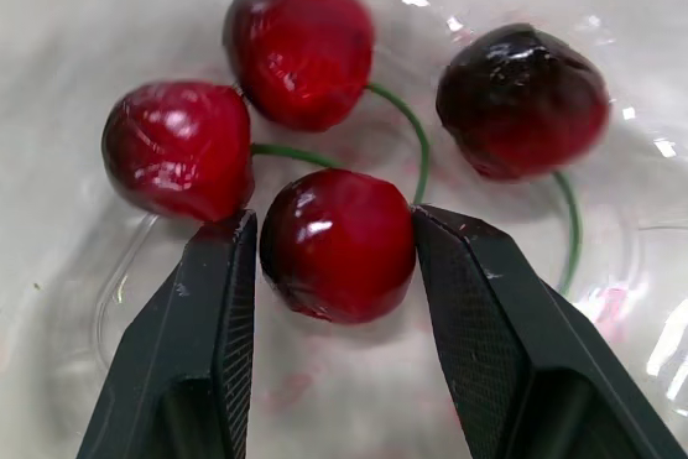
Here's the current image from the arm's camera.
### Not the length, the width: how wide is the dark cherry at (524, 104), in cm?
I'd say 3.0 cm.

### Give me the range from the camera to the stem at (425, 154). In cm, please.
The depth is 11.9 cm.

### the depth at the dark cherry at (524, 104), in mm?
Estimated at 94 mm.

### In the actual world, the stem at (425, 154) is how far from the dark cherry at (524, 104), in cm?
Roughly 2.9 cm.

